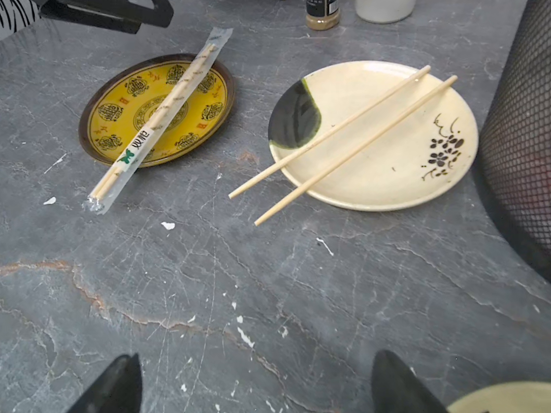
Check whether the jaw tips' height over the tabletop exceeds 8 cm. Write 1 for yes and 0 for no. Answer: 1
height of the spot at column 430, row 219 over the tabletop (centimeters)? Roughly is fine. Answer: The spot at column 430, row 219 is 0 cm above the tabletop.
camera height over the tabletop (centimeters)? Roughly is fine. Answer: The lens's height over the tabletop is 21 cm.
